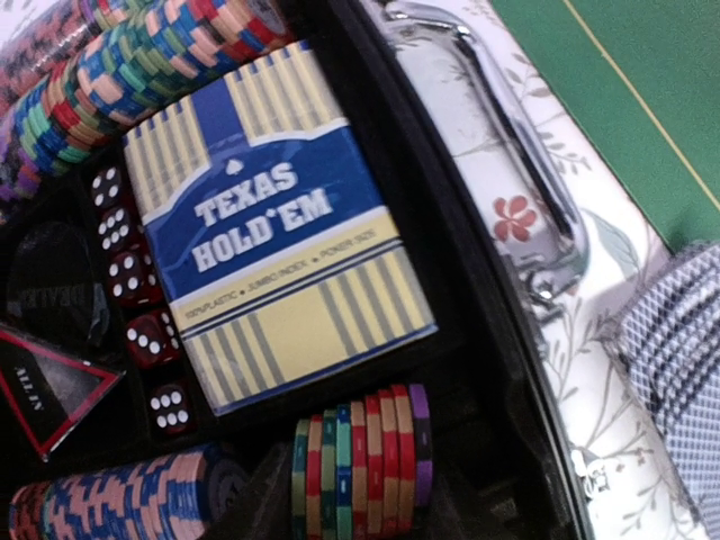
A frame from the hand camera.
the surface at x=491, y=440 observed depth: 4 inches.
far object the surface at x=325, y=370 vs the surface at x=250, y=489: The surface at x=325, y=370.
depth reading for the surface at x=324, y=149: 4 inches.
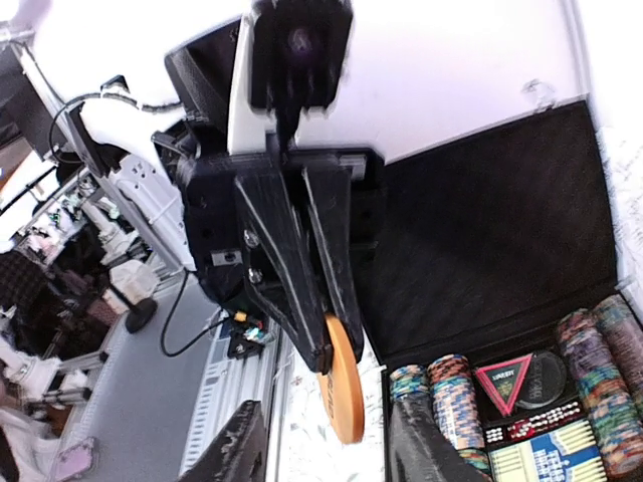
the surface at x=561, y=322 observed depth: 11 inches.
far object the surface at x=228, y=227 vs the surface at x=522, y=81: The surface at x=522, y=81.
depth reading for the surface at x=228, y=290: 21 inches.
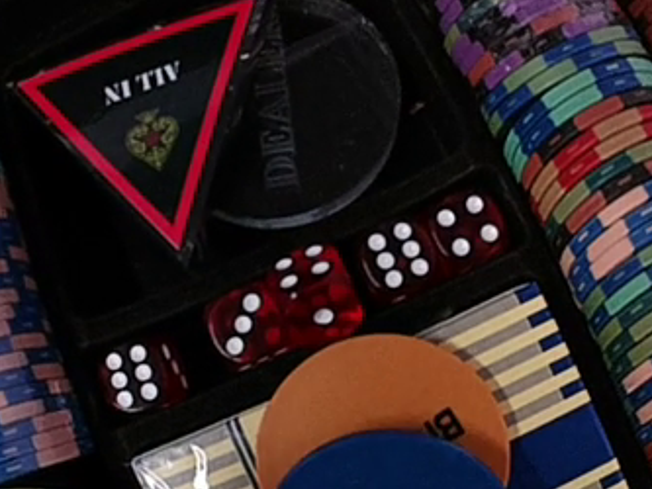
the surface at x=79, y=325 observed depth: 5 inches.
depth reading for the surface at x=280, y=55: 6 inches.
